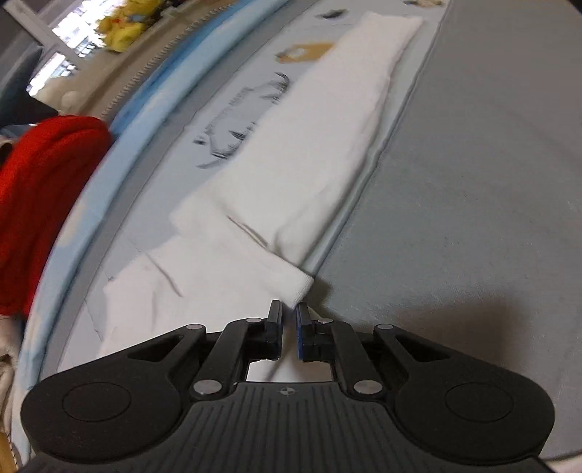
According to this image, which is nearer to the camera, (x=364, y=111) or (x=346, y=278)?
(x=346, y=278)

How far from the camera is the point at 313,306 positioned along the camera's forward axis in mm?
193

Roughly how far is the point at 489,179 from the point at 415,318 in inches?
4.89

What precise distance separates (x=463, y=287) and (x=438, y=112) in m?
0.168

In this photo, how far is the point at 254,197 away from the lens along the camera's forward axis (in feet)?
0.833

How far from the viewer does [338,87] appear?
27.7cm

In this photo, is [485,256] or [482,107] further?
[482,107]

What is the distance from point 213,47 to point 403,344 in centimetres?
68.2

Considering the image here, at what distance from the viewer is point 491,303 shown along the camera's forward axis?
13.7 centimetres

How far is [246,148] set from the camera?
0.958 ft

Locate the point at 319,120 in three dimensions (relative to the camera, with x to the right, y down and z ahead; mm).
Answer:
(33, -130, 265)

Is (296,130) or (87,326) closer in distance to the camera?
(296,130)

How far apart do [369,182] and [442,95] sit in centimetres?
13.5

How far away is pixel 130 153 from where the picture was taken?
0.455 meters

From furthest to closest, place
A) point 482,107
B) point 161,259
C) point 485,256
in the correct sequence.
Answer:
point 161,259, point 482,107, point 485,256

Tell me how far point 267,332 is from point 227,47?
0.633m

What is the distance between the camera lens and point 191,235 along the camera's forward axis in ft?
0.874

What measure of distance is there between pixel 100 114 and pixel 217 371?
1.226m

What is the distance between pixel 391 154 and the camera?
215mm

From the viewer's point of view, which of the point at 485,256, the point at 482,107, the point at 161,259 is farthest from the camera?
the point at 161,259

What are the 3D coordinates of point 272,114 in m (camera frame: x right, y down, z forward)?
(-0.019, -0.156, 0.301)

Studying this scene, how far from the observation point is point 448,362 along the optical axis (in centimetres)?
6.0

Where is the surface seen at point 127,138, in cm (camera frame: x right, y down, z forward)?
(-34.7, -23.0, 48.4)
